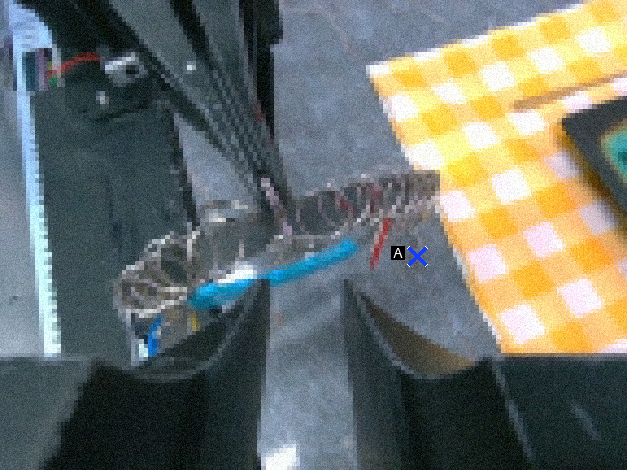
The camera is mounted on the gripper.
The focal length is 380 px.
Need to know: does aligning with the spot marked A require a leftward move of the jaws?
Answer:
nope
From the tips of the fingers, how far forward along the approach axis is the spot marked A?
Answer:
~10.2cm
